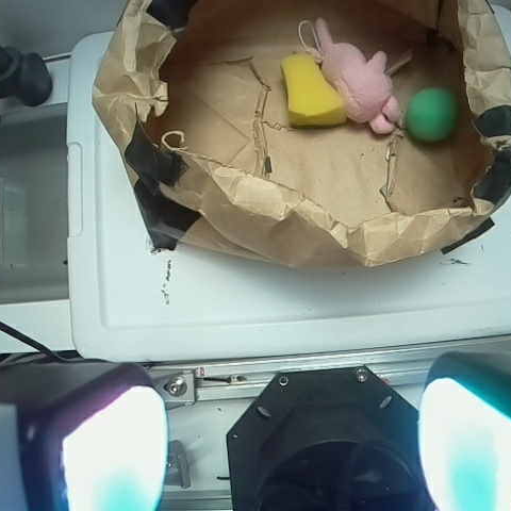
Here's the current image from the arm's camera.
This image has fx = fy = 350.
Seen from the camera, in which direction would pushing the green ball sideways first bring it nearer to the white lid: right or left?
Left
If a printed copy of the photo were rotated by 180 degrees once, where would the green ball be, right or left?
Left
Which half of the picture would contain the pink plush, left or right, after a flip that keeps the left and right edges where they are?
Right
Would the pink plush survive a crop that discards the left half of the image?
Yes
